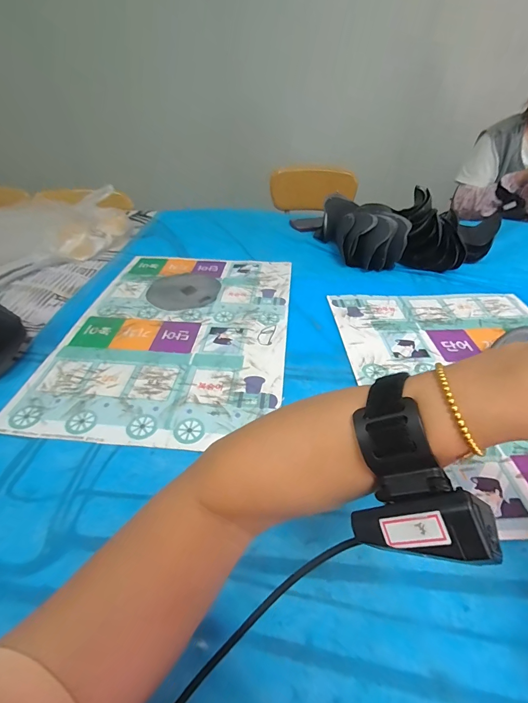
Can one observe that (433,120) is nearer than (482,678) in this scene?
No

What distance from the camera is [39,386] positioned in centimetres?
52.4

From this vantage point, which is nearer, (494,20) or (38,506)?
(38,506)

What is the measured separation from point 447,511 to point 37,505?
1.377ft

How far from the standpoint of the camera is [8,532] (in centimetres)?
36.7

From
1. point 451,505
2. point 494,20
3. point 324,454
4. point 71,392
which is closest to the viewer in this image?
point 451,505

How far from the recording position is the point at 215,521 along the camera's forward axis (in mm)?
231

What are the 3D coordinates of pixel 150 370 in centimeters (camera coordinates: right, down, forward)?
(-18.1, 3.0, 54.7)

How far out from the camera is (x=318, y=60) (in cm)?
193.3

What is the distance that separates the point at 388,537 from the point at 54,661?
0.18 m

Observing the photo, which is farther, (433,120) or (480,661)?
(433,120)

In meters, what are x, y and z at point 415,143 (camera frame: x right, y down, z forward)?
(0.956, -1.317, 2.162)

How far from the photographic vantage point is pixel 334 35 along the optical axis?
186.3 cm

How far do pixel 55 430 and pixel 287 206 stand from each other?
137.4 cm

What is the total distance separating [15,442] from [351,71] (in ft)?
8.08

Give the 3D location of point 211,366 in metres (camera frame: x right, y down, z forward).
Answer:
(-0.085, 0.024, 0.552)

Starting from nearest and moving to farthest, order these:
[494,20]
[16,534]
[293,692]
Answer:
[293,692], [16,534], [494,20]

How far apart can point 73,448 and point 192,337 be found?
25.5cm

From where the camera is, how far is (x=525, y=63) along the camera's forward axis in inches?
71.00

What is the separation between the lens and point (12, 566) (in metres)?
0.34

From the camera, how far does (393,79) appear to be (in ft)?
6.53

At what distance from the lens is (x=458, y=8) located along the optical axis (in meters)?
1.72

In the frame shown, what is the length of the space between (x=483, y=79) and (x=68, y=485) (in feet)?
8.73
